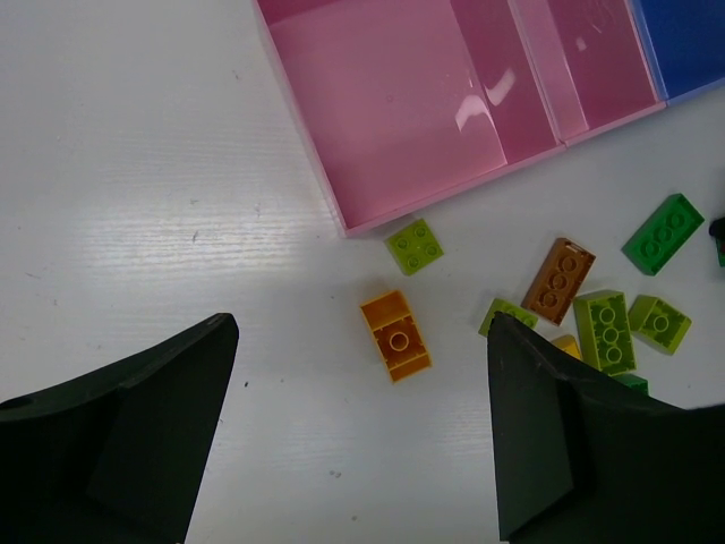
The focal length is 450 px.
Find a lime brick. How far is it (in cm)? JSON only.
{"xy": [603, 322], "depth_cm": 34.4}
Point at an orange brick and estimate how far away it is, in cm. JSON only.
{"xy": [564, 269], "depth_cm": 34.8}
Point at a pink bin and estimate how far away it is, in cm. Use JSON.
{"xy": [419, 93], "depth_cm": 33.5}
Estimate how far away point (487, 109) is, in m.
0.34
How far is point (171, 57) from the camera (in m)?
0.32
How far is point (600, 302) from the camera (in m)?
0.35
